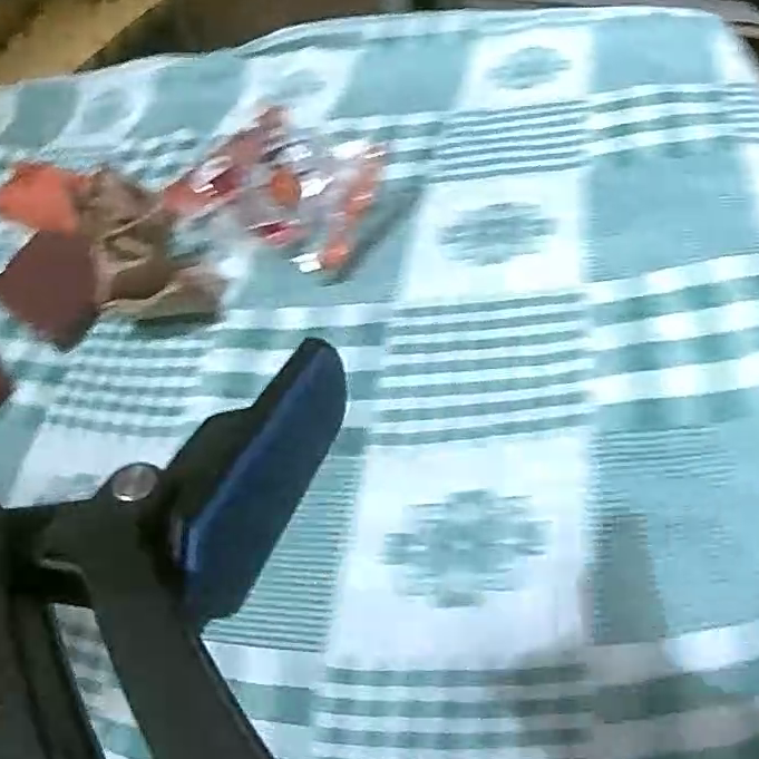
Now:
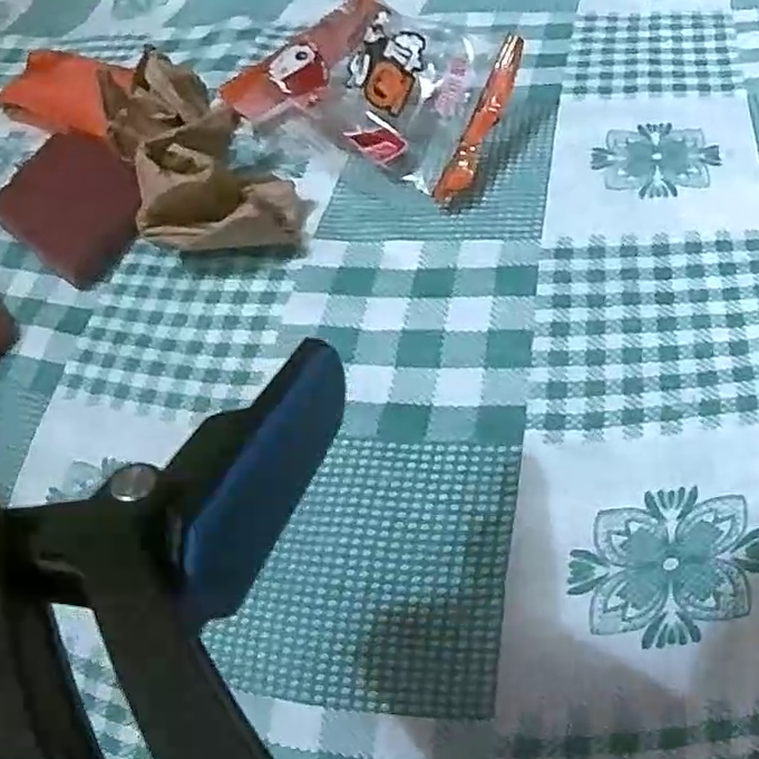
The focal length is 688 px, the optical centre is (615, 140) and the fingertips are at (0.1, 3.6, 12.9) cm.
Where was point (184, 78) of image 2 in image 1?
[131, 186]
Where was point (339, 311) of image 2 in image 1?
[245, 361]
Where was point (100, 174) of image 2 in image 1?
[73, 262]
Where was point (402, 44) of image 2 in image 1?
[292, 153]
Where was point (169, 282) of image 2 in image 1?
[125, 344]
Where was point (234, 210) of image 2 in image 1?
[165, 288]
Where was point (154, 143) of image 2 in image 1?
[108, 238]
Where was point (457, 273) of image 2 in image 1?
[332, 330]
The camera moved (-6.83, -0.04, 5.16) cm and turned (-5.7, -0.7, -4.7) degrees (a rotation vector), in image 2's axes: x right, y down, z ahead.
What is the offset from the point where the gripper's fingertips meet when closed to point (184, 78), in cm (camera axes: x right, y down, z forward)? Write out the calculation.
In image 1: (131, 186)
Lens distortion: too large to triangulate
Depth by eye ≈ 23.2 cm
Right of the camera ≈ -17.0 cm
Down from the camera ≈ -2.5 cm
From the fingertips = (right, down, depth) - fingertips = (-17.0, -2.5, 23.2) - (0.1, 3.6, 12.9) = (-17.1, -6.1, 10.3) cm
If I closed now, would that point be between the fingertips? no
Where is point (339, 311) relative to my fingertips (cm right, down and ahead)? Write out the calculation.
In image 1: (245, 361)
Lens distortion: too large to triangulate
Depth by eye ≈ 20.0 cm
Right of the camera ≈ -8.7 cm
Down from the camera ≈ 5.4 cm
From the fingertips = (right, down, depth) - fingertips = (-8.7, 5.4, 20.0) - (0.1, 3.6, 12.9) = (-8.8, 1.8, 7.1) cm
If I closed now, would that point be between the fingertips? no
